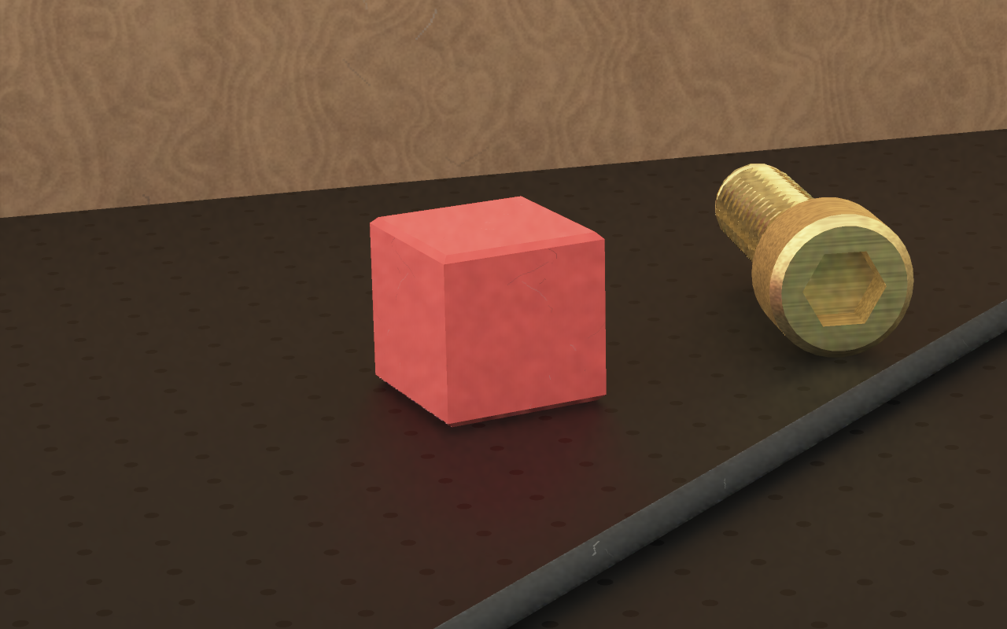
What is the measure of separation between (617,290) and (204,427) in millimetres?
122

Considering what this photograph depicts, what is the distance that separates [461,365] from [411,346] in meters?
0.02

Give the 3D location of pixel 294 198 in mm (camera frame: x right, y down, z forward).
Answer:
(-54, -30, 680)

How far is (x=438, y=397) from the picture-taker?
50.9 cm

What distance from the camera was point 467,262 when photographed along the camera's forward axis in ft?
1.64

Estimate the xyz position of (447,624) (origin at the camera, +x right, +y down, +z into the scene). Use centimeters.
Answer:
(-0.9, 4.8, 40.5)

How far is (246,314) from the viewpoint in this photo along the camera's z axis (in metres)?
0.58

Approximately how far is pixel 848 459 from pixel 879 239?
0.218ft

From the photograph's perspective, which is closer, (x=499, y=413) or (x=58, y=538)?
(x=58, y=538)

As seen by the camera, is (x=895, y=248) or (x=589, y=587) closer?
(x=589, y=587)

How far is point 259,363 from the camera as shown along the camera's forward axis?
55.0 centimetres

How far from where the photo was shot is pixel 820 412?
49.6 cm

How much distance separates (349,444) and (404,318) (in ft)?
0.10

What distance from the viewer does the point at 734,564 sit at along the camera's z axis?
0.44 meters

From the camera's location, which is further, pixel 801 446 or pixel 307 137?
pixel 307 137

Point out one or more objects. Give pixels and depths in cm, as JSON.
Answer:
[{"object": "block", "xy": [488, 309], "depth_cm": 50.4}]

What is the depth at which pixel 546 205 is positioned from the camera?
66.8 centimetres

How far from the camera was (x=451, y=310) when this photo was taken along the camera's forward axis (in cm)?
50.1
